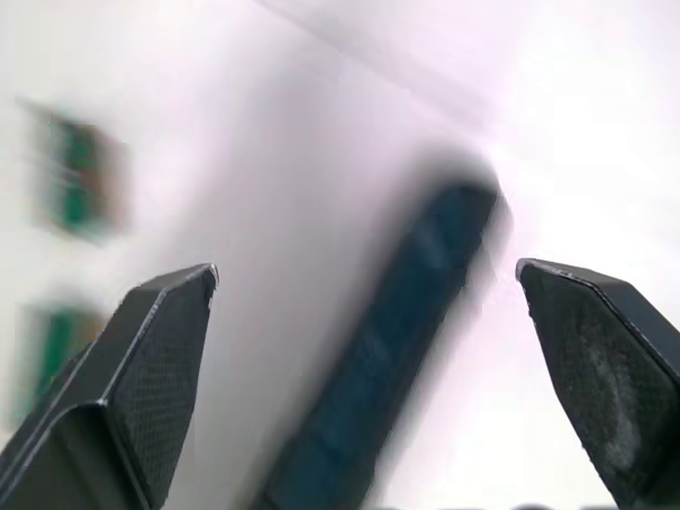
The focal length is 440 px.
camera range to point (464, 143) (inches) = 7.8
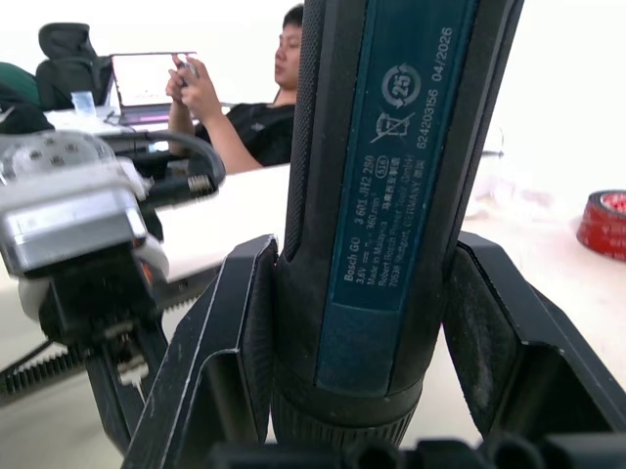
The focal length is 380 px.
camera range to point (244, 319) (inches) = 2.5
